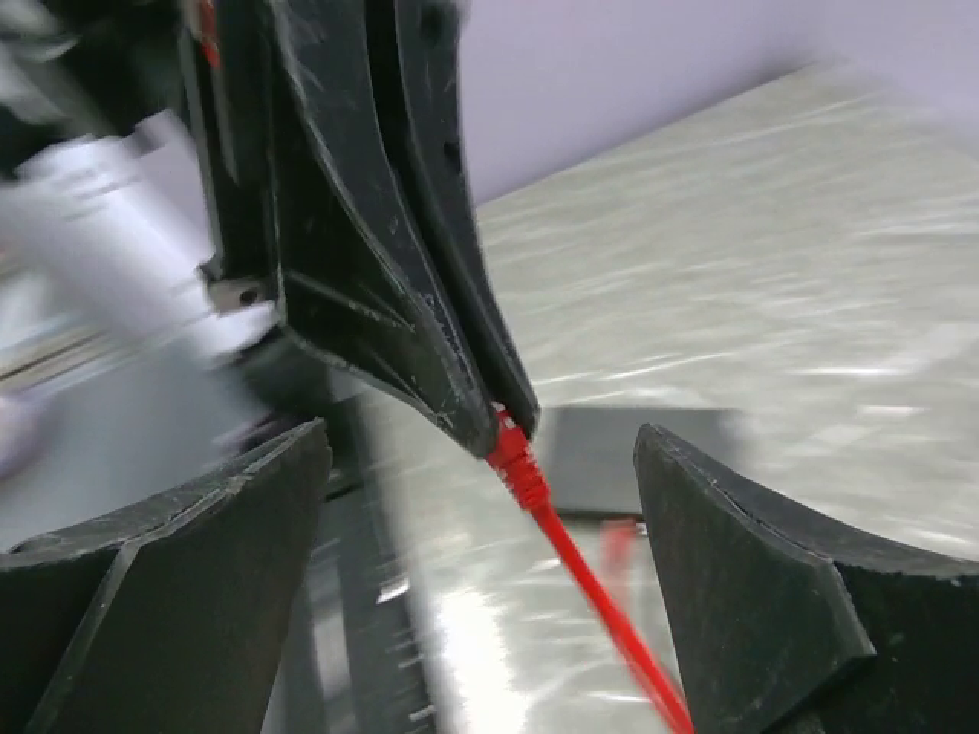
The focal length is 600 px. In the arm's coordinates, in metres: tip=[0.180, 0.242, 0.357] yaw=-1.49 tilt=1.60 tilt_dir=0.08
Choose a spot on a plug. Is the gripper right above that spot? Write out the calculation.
Plug: at (516, 462)
Spot straight below the gripper: (510, 494)
Gap right in the picture ~ 0.003 m
Gap up in the picture ~ 0.007 m
Picture right, in the arm's axes = (cos(yaw), sin(yaw)) = (cos(-1.49), sin(-1.49)) = (0.081, -0.997)
Picture up, in the arm's axes = (-sin(yaw), cos(yaw)) = (0.997, 0.081)
Move = gap right * picture right + gap up * picture up = 0.003 * (0.081, -0.997) + 0.007 * (0.997, 0.081) = (0.007, -0.002) m
Goal = tip + move = (0.180, 0.242) + (0.007, -0.002) = (0.187, 0.240) m
Length of the move = sqrt(0.007**2 + (-0.002)**2) = 0.007 m
Lined up (within 0.02 m)? 0.007 < 0.02, so yes
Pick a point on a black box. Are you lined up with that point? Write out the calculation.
Black box: at (612, 461)
Spot straight below the gripper: (510, 494)
Gap right in the picture ~ 0.007 m
Gap up in the picture ~ 0.188 m
Picture right, in the arm's axes = (cos(yaw), sin(yaw)) = (cos(-1.49), sin(-1.49)) = (0.081, -0.997)
Picture up, in the arm's axes = (-sin(yaw), cos(yaw)) = (0.997, 0.081)
Move = gap right * picture right + gap up * picture up = 0.007 * (0.081, -0.997) + 0.188 * (0.997, 0.081) = (0.188, 0.008) m
Goal = tip + move = (0.180, 0.242) + (0.188, 0.008) = (0.368, 0.250) m
Length of the move = sqrt(0.188**2 + 0.008**2) = 0.188 m
Lined up (within 0.02 m)? 0.188 >= 0.02, so no
